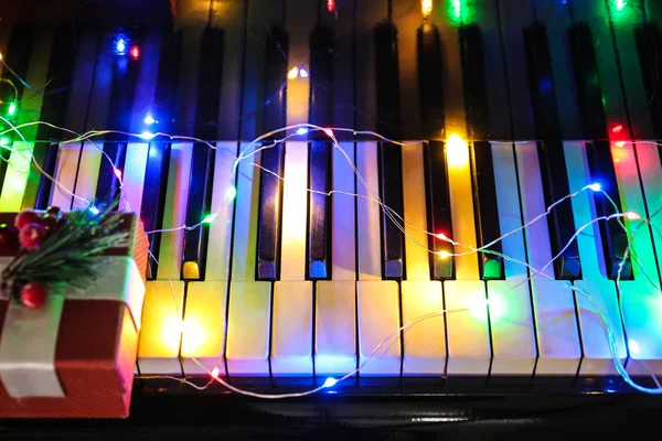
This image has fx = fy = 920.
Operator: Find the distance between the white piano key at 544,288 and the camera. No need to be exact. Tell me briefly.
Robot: Roughly 50 centimeters from the viewpoint.
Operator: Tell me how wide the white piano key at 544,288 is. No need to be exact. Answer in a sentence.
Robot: I'd estimate 2 centimeters.
